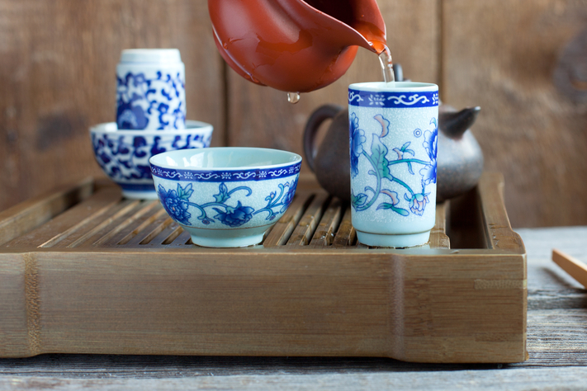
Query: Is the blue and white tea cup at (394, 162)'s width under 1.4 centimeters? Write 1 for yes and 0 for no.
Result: 0
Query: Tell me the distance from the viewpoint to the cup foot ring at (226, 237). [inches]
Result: 15.6 inches
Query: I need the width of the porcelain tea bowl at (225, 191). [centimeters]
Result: 5.1 centimeters
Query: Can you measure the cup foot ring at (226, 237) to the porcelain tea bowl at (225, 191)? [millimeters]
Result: 19 millimeters
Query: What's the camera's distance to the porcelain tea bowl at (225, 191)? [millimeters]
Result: 388 millimeters
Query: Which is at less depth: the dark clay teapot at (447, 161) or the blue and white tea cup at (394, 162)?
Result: the blue and white tea cup
